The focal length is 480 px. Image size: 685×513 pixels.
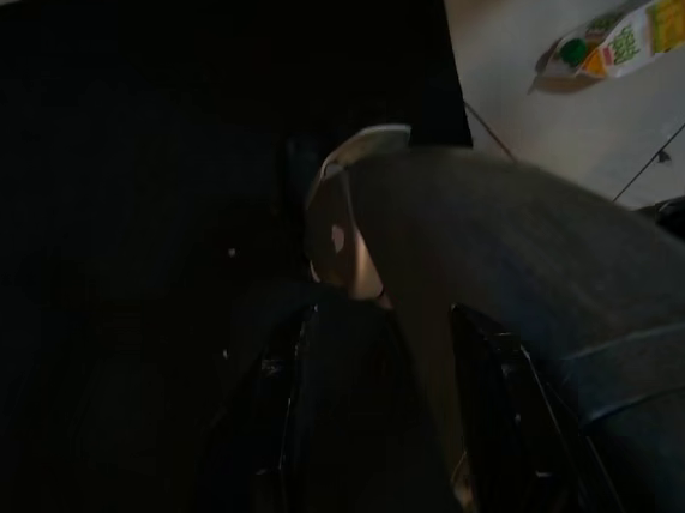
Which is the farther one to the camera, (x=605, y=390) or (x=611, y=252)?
(x=611, y=252)

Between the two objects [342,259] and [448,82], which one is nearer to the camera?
[342,259]

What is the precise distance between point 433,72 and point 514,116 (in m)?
0.129

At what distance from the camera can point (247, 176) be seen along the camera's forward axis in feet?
1.959

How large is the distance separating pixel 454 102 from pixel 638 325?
0.576 m

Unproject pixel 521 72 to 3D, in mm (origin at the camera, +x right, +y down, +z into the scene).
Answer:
(237, -244, 632)

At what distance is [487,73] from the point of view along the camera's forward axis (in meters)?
0.626

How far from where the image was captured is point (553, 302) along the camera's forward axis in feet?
0.369

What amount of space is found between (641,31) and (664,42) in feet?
0.120

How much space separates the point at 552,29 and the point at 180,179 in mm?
513

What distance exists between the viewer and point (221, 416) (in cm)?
7.8

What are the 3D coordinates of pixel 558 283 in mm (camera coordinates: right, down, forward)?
(52, 7, 115)

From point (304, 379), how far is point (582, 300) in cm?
6.9

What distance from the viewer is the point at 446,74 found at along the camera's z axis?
618 mm

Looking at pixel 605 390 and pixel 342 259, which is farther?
pixel 342 259

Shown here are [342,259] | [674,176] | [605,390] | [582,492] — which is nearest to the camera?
[582,492]

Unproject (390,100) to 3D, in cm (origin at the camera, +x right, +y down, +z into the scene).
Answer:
(6.2, -19.9, 61.2)

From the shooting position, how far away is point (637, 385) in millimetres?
92

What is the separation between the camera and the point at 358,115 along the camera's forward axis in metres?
0.608

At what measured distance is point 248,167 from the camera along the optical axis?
0.595 meters

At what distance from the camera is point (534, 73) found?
63.5cm

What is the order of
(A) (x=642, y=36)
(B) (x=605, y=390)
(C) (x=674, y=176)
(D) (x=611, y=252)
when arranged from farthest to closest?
(C) (x=674, y=176) > (A) (x=642, y=36) > (D) (x=611, y=252) > (B) (x=605, y=390)
